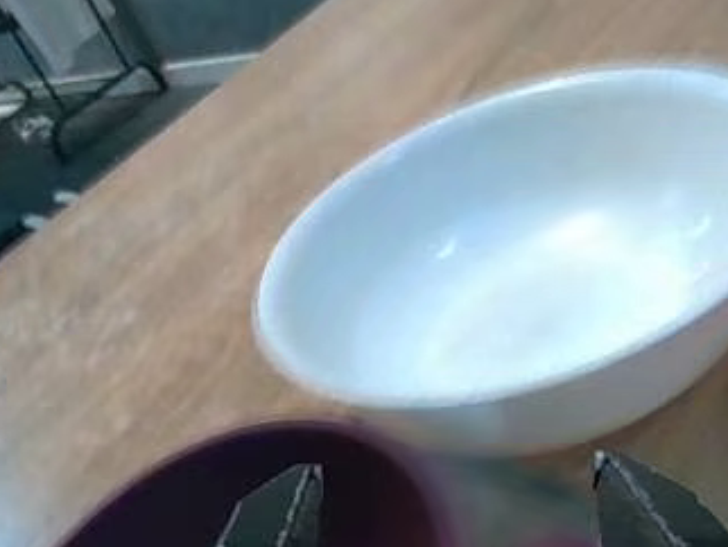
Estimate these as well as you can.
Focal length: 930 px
Of the spot at pixel <469, 215> and the spot at pixel <442, 536>, the one farther from the camera is the spot at pixel <469, 215>.
Depth comparison of the spot at pixel <607, 236> and the spot at pixel <600, 392>: the farther is the spot at pixel <607, 236>.
Between the spot at pixel <595, 233> and the spot at pixel <469, 14>, the object deeper in the scene is the spot at pixel <469, 14>.
The distance of the spot at pixel <677, 159> from the spot at pixel <442, 536> is about 16.4 centimetres.
The straight-line distance between the spot at pixel <607, 236> and the spot at pixel <469, 215> is 4.8 centimetres.
From the lens, the spot at pixel <677, 159> is about 27.9 centimetres away.
